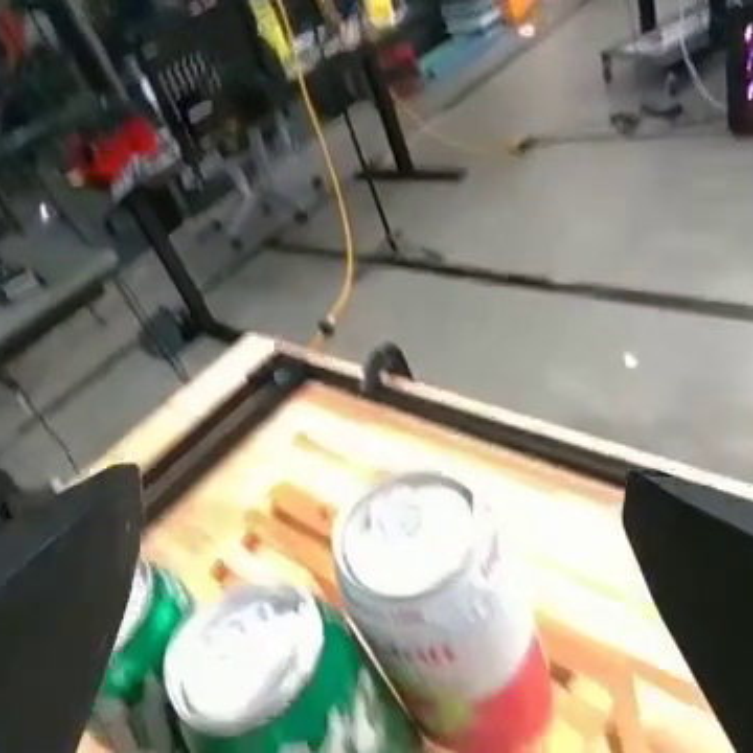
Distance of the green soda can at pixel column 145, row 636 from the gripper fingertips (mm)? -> Roughly 180 millimeters.
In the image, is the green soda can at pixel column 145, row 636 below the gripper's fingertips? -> Yes.
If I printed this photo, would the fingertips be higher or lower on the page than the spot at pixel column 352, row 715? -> Higher.
